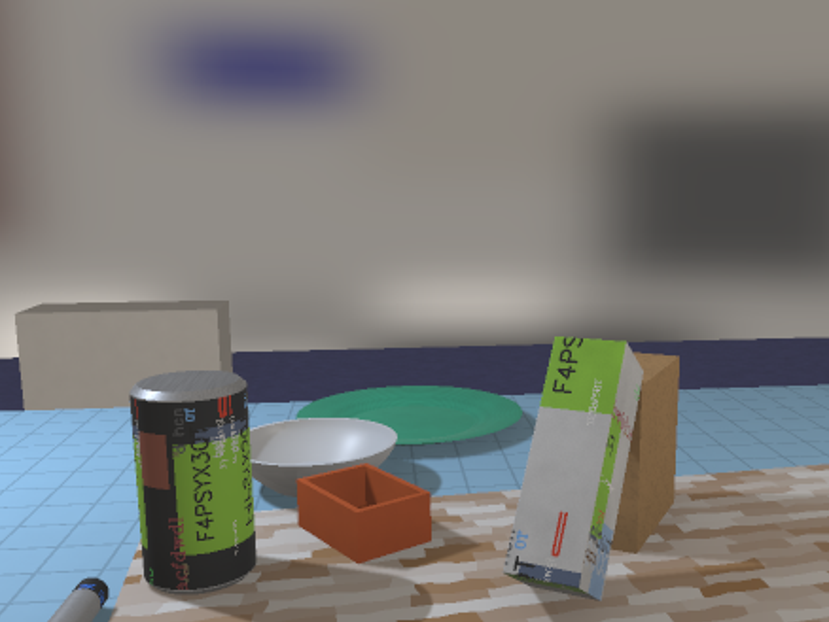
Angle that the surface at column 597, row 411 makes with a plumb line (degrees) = 33
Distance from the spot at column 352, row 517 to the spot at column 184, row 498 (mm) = 105
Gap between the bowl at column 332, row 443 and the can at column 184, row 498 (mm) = 70
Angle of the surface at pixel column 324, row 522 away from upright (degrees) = 0
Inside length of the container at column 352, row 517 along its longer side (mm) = 72
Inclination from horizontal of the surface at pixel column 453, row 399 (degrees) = 13
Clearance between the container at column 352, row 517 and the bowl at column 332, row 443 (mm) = 7
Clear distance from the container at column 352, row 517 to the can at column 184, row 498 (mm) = 48
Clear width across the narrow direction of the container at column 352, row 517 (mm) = 48
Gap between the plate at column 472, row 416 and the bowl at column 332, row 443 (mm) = 15
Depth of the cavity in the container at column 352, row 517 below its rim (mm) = 30
